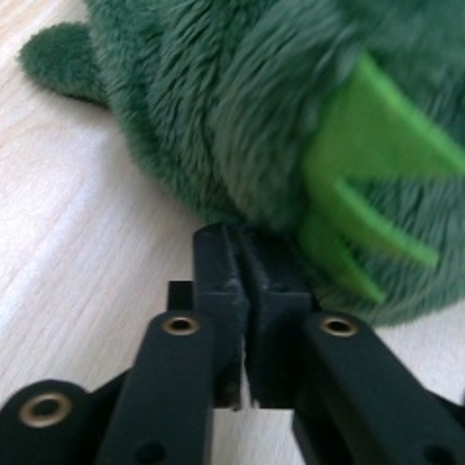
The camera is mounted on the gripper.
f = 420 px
Q1. If x were measured leftward from the right edge, which of the bright green spike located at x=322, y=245 and the image centre would have the higher x, the centre or the object?
A1. The centre

Q2. Poking the plush toy so it moves away from the image's vertical centre line: left or right side?
A2. Left

Q3. Because of the plush toy, which side of the frame is the safe lane, left or right?
A3. Left

